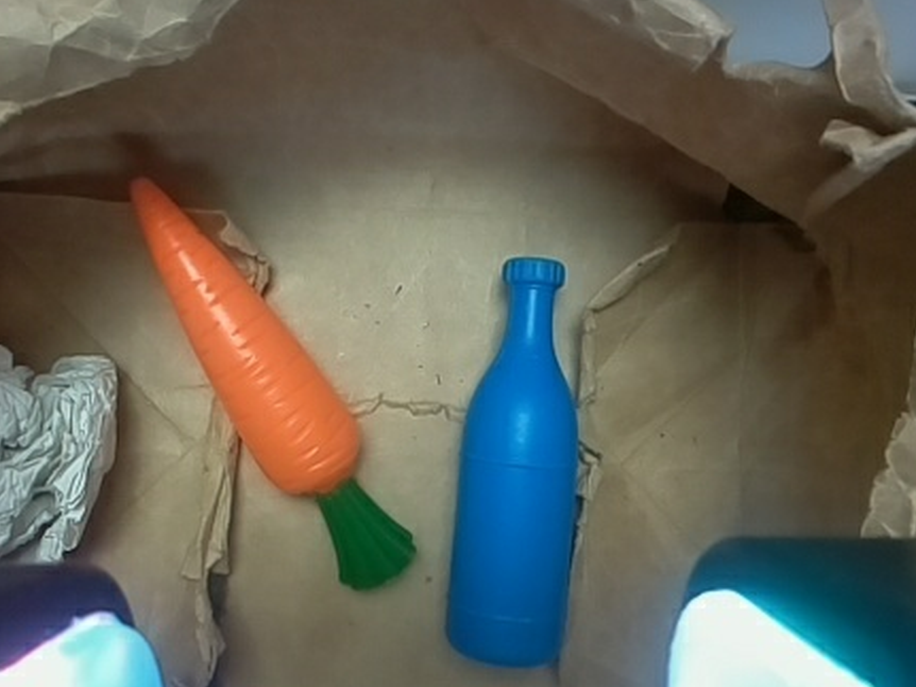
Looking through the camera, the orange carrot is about 18.3 cm away.
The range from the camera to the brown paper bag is 17.4 cm.
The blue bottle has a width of 3.1 cm.
